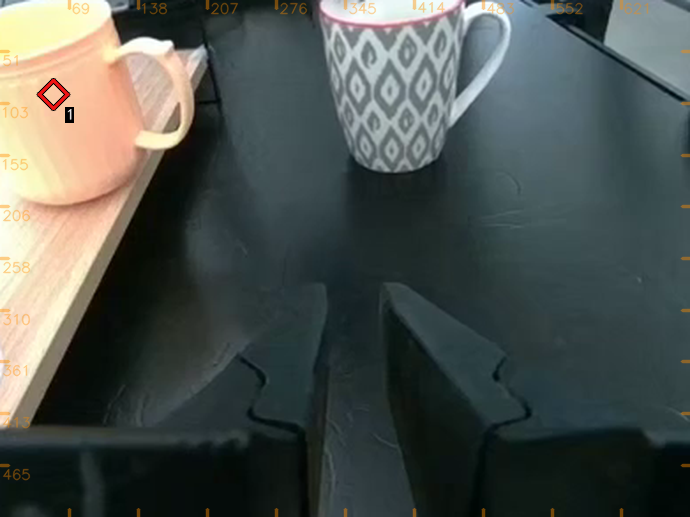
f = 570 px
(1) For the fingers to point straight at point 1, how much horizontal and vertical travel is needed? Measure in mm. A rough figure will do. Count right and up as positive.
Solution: (-127, 18)
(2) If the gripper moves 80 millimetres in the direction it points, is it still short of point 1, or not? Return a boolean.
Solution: True
